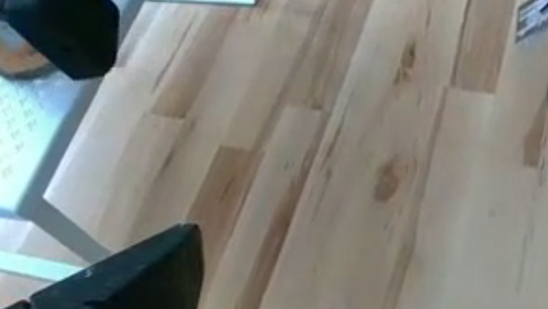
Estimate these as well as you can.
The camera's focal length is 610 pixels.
distance from camera to the point at <341, 266> = 450 millimeters.
the point at <115, 152> or the point at <427, 263> nearer camera = The point at <427, 263>.
distance from camera to the point at <137, 107> = 590 millimeters.
distance the point at <341, 266> to the point at <137, 107> = 258 millimeters.
the point at <419, 300> camera depth = 420 millimeters.
distance from the point at <427, 263> to the point at <404, 122> = 125 millimeters.
the point at <17, 27> to the point at <115, 152> straight line = 284 millimeters.
camera-to-point at <17, 27> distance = 291 millimeters.
